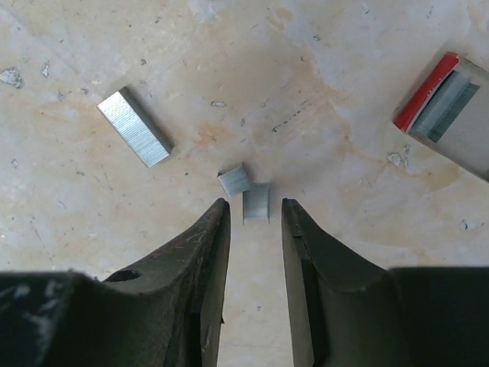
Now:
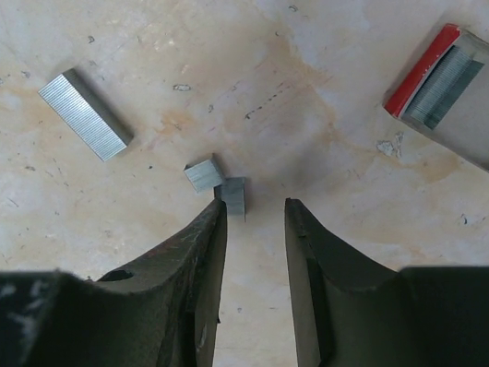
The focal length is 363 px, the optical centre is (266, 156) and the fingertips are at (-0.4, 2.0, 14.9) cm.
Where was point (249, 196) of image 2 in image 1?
[272, 200]
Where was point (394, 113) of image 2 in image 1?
[402, 128]
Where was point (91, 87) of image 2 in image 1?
[140, 102]
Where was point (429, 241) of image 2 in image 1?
[433, 244]
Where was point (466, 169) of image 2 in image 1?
[466, 178]
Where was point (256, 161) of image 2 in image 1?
[280, 169]
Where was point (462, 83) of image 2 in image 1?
[461, 103]
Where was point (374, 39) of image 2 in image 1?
[385, 64]
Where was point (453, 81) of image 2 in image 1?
[453, 101]
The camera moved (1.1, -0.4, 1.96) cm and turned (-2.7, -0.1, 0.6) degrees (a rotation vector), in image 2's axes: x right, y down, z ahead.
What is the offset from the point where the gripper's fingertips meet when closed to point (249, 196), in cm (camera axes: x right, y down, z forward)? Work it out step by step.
Same point in image 1: (272, 200)
Lens distortion: small
Without the rotation = (272, 200) rotated by (2.7, 0.1, -0.6) degrees = (273, 183)
Disparity in x = 273 − 249 = 24 px
Pixels from centre = 273 − 266 = 7 px
Depth = (focal length × move right − pixels from centre × move ahead) ÷ disparity = (363 × 1.1 − 7 × 1.96) ÷ 24 = (399.3 − 13.72) ÷ 24 = 385.58 ÷ 24 = 16.1 cm
Right of the camera = (x − centre x) × depth ÷ focal length = (249 − 266) × 16.1 ÷ 363 = -0.8 cm
Down from the camera = (y − centre y) × depth ÷ focal length = (196 − 156) × 16.1 ÷ 363 = 1.8 cm
Offset = (right, down, depth) − fingertips = (-0.8, 1.8, 16.1) − (-0.4, 2.0, 14.9) = (-0.4, -0.2, 1.2) cm
Between the fingers? maybe
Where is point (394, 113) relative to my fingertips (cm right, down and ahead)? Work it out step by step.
Same point in image 1: (402, 128)
Lens distortion: small
Without the rotation = (402, 128) rotated by (2.7, 0.1, -0.6) degrees = (403, 109)
Disparity in x = 403 − 394 = 9 px, too small to triangulate
Depth ≈ 13.5 cm
Right of the camera = (x − centre x) × depth ÷ focal length = (394 − 266) × 13.5 ÷ 363 = 4.8 cm
Down from the camera = (y − centre y) × depth ÷ focal length = (113 − 156) × 13.5 ÷ 363 = -1.6 cm
Offset = (right, down, depth) − fingertips = (4.8, -1.6, 13.5) − (-0.4, 2.0, 14.9) = (5.2, -3.6, -1.4) cm
Between the fingers? no
